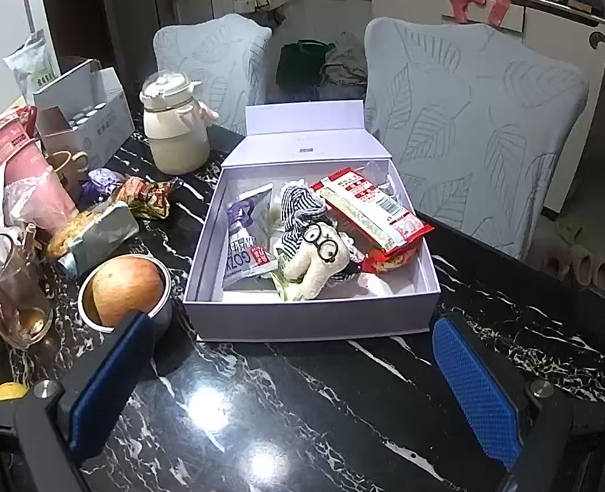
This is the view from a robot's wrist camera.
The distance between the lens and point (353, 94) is 1945mm.
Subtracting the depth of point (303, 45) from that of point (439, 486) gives -1733mm.
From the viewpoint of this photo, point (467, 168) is 584mm away.
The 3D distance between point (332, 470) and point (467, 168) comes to 543mm.
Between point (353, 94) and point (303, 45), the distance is 457mm.
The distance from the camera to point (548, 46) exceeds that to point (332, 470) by 778mm.
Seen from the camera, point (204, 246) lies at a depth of 353mm.
